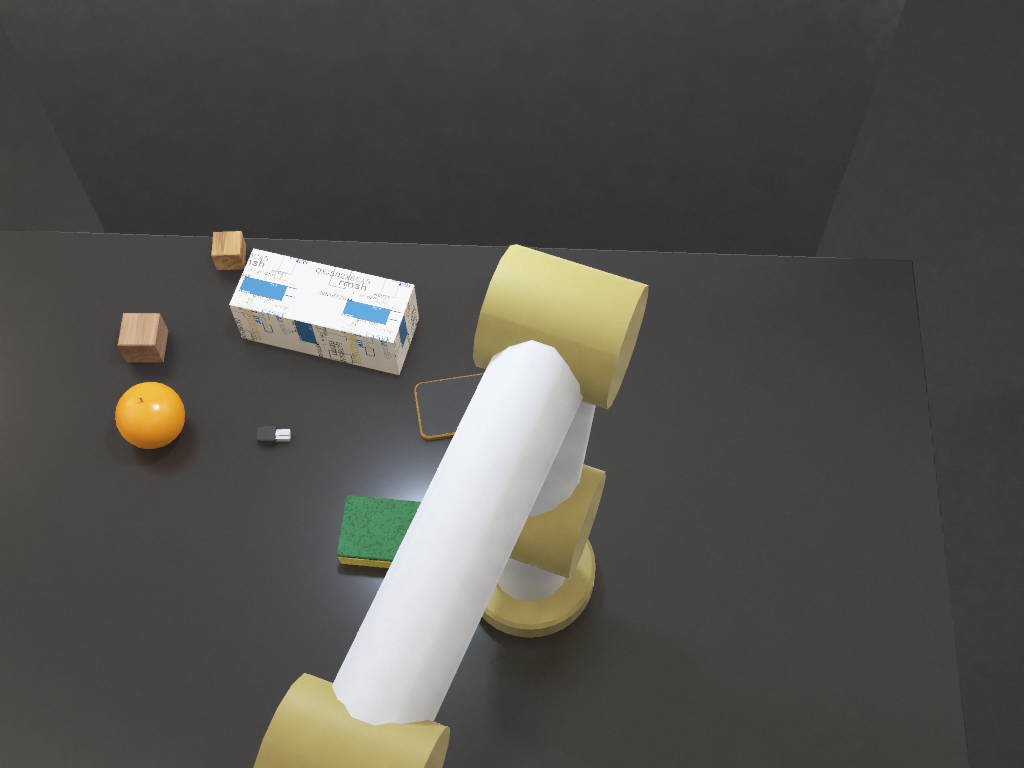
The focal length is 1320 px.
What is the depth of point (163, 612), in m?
1.358
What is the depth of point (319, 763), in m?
0.895
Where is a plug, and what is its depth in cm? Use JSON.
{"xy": [272, 435], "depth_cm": 143.7}
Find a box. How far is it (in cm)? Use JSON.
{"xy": [325, 311], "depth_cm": 143.6}
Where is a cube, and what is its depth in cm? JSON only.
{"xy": [143, 337], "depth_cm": 146.2}
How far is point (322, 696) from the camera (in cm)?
92.5
